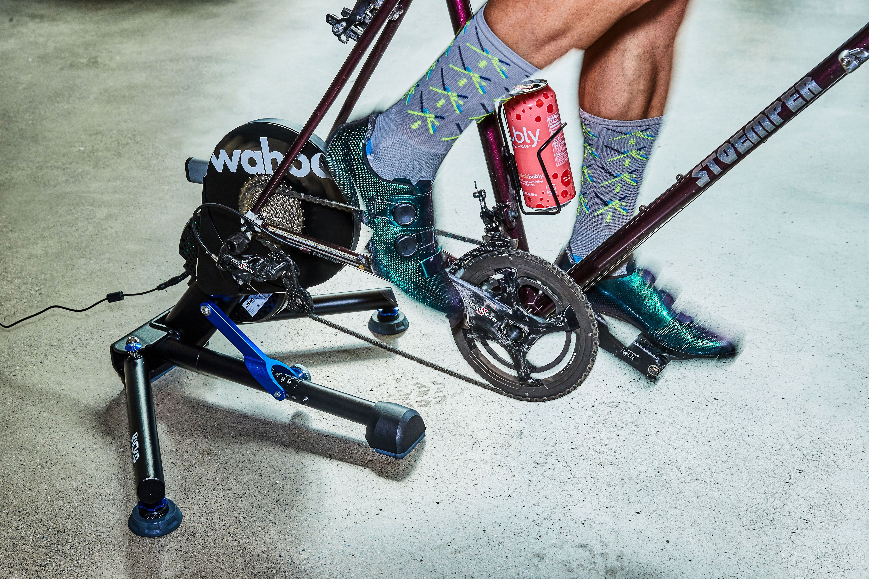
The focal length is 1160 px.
Q1. Quick check: how far is the teal metallic cycling shoe seen at (394, 220) from the pink bubly can seen at (531, 137)?
A1. 22cm

Q2. How much distance separates the camera from the pink bubly can seen at (531, 137)?
A2. 146cm

Q3. How far is the grey patterned sock seen at (609, 178) away from the blue lever on trainer seen at (251, 352)?
A3. 53cm

Q4. Which is closer to where the photo was taken from, the blue lever on trainer or the surface at (408, 121)?
A4. the surface at (408, 121)

Q5. If I'm looking through this camera, how far away is the grey patterned sock seen at (609, 178)?
A5. 151cm

Q6. Could you estimate how far the rubber trainer foot seen at (155, 523) is from the camera?
A6. 143cm

Q7. How much further away from here is the surface at (401, 326) than the surface at (90, 456)?
A7. 26cm

Q8. the teal metallic cycling shoe seen at (394, 220) further from lens than the surface at (332, 366)
True or false?
A8. false

